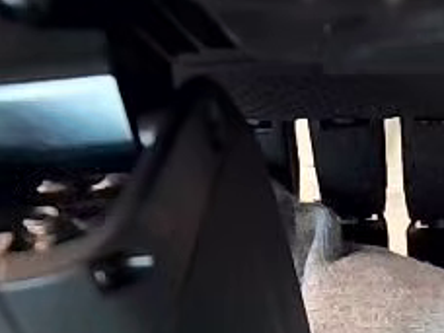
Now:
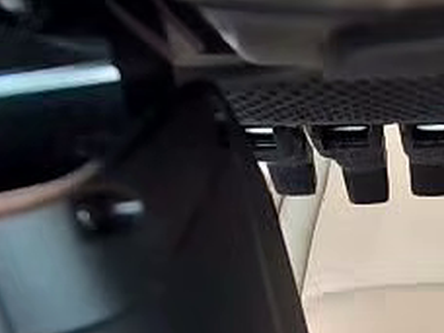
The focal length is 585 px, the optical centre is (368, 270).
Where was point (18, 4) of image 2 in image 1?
on the gripper
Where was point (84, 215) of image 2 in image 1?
on the gripper
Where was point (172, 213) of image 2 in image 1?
on the gripper
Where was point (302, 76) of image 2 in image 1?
on the gripper
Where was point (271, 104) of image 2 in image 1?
on the gripper
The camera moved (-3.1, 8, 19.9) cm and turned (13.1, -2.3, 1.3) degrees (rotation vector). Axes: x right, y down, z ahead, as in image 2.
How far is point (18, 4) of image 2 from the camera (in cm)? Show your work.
Match in image 1: it moves with the camera, so can't triangulate
Depth by eye ≈ 5.0 cm
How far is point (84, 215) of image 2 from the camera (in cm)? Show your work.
Match in image 1: it moves with the camera, so can't triangulate
Depth by eye ≈ 4.9 cm
